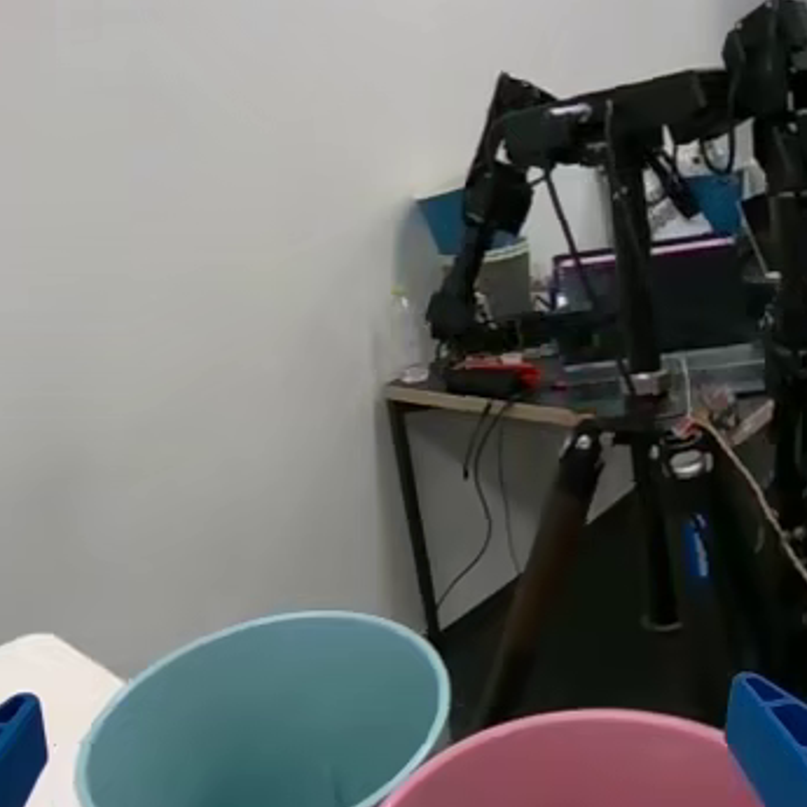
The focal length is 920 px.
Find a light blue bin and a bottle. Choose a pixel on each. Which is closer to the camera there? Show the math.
Light blue bin: pixel (232, 805), depth ≈ 48.6 cm
Bottle: pixel (403, 333), depth ≈ 199.9 cm
Compare the depths: 48.6 < 199.9
Answer: light blue bin
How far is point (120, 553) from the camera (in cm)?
162.7
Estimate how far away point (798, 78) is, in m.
0.68
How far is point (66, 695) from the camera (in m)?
0.85
